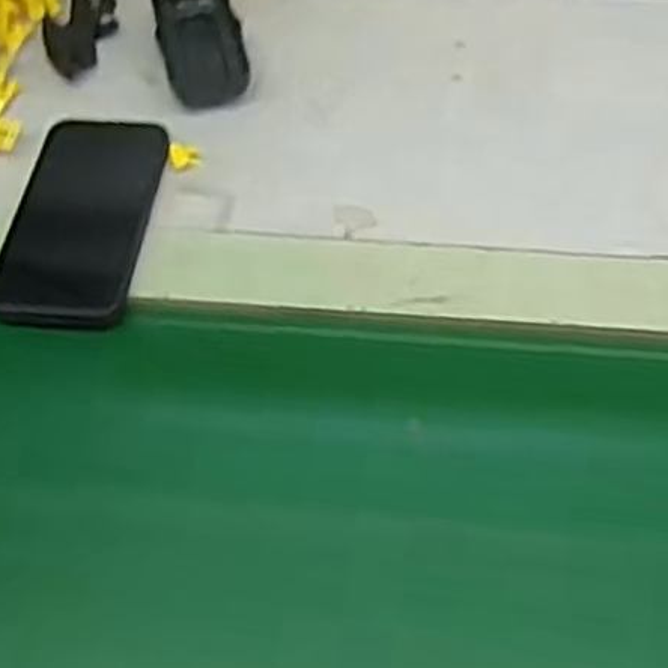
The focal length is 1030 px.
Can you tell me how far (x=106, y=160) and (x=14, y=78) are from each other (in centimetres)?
9.8

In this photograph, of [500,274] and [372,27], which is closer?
[500,274]

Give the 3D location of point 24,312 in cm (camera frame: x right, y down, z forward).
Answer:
(-16.5, -1.3, 56.2)

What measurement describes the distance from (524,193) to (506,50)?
12.0 centimetres

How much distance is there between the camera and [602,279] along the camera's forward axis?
566 millimetres

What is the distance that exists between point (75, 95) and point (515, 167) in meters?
0.276

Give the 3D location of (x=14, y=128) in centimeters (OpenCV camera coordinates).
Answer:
(-19.0, -12.4, 62.1)

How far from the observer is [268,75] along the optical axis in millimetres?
656

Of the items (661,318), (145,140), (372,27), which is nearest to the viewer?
(661,318)

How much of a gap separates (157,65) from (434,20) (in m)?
0.187

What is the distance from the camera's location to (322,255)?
1.906 feet

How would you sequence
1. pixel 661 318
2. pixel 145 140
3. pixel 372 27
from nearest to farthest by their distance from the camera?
pixel 661 318
pixel 145 140
pixel 372 27

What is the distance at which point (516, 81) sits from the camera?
65.1 cm

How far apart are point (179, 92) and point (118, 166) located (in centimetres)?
6.8

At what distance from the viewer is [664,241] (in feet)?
1.903

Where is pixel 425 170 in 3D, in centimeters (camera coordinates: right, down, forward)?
(5.5, -9.9, 61.3)

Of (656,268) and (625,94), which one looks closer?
(656,268)

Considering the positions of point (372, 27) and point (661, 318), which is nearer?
point (661, 318)

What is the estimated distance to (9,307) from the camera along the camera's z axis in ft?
1.840

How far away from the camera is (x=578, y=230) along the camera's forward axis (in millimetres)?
589

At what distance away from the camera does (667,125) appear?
2.048 ft

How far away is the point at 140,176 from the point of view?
605 millimetres

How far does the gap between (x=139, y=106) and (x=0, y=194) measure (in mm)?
99
